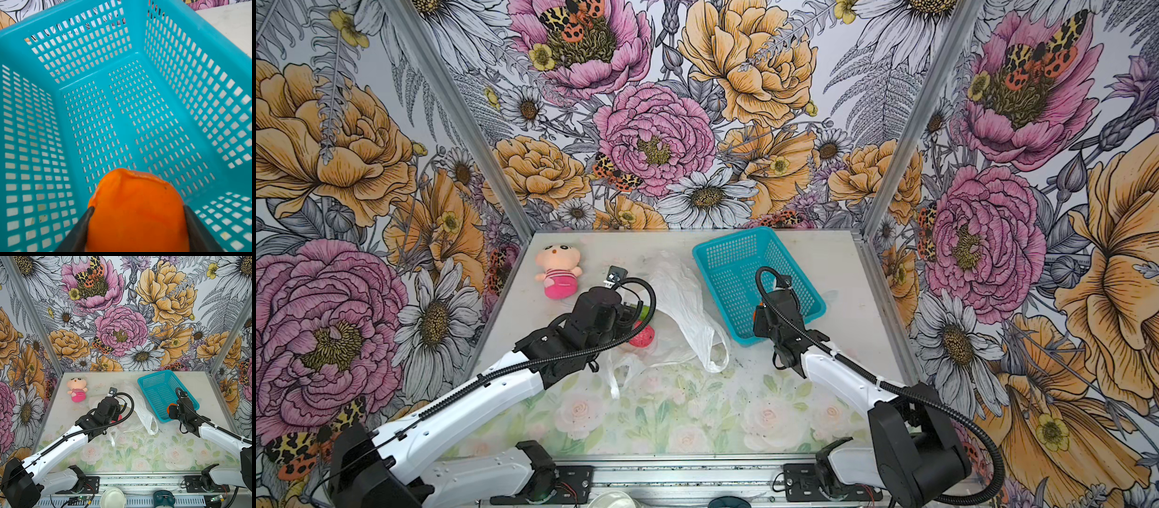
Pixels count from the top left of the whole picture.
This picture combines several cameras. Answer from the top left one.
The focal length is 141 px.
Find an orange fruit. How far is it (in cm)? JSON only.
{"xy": [137, 209], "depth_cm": 7.5}
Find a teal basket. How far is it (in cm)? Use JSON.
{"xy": [159, 54], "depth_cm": 24.5}
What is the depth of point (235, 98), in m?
0.15
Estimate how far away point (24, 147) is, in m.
0.17
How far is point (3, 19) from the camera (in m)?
0.36
